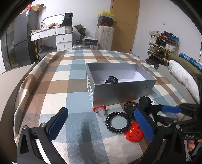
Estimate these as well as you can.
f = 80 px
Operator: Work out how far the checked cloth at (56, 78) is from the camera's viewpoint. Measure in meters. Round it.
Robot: About 0.24 m.
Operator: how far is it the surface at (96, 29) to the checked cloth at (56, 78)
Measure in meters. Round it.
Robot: About 1.84 m.
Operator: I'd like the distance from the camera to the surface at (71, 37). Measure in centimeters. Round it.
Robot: About 122 cm.
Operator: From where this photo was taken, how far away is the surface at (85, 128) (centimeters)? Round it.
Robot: About 13 cm.
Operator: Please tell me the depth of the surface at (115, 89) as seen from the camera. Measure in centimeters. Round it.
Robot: About 15 cm.
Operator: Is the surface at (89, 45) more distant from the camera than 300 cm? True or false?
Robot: False.
